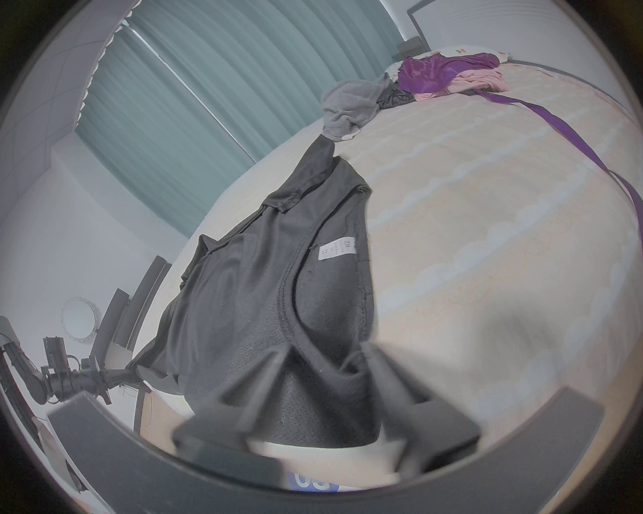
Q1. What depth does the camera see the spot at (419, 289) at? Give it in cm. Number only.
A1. 9.7

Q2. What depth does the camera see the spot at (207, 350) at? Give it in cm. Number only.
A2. 15.1

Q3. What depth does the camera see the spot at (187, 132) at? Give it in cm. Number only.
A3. 116.5

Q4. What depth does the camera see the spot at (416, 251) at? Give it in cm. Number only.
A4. 11.3

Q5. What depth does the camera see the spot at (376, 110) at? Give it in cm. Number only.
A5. 36.6

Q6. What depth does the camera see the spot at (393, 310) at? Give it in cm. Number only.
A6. 10.0

